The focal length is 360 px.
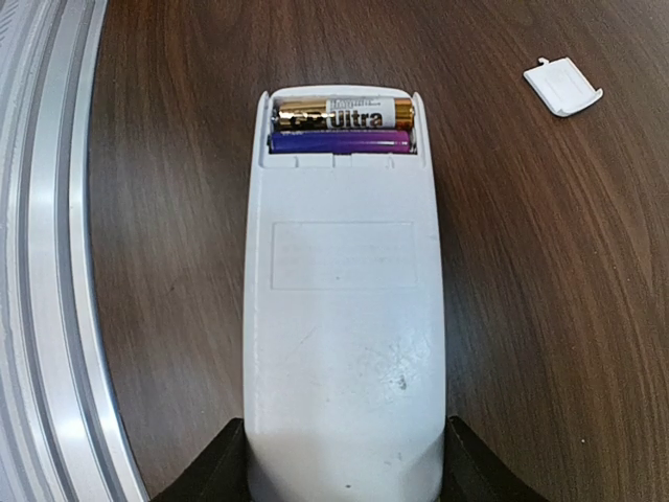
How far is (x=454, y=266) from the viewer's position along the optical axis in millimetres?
139

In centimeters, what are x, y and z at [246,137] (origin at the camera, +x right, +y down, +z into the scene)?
(-4.1, -4.9, 14.7)

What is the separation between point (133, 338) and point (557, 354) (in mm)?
182

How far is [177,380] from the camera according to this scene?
4.82 inches

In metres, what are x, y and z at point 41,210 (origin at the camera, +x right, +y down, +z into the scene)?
(-0.150, -0.019, 0.133)

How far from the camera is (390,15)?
0.17 m

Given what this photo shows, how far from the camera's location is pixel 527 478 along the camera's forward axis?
0.393ft

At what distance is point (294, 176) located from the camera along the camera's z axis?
96mm

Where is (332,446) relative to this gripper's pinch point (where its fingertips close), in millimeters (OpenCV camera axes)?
(-3, -6, -13)

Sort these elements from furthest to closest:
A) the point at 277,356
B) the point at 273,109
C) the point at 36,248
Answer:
the point at 36,248, the point at 273,109, the point at 277,356

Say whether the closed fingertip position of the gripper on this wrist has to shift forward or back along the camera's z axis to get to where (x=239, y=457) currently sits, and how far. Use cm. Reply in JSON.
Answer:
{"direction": "back", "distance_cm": 1.7}

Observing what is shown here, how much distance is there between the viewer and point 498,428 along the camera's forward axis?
12.5cm

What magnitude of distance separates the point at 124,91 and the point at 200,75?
4.4cm

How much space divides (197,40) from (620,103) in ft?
0.87

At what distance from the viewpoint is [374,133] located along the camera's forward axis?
0.10 metres

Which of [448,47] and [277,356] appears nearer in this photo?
[277,356]

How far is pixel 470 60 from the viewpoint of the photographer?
0.17 m

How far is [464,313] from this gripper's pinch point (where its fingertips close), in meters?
0.07

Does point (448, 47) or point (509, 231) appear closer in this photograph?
point (509, 231)

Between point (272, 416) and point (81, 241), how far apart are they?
0.12 m

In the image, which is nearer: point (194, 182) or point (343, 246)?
point (343, 246)

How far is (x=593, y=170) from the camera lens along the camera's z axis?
0.16m

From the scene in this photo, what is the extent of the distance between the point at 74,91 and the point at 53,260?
10.0 centimetres

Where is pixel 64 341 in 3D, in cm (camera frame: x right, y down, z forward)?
(-12.2, 4.1, 12.1)

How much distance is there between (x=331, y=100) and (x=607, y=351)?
0.17 meters

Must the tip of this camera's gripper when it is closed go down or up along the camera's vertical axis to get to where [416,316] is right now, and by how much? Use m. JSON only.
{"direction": "up", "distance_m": 0.037}

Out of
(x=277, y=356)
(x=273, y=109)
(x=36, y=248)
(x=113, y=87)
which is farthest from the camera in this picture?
(x=113, y=87)
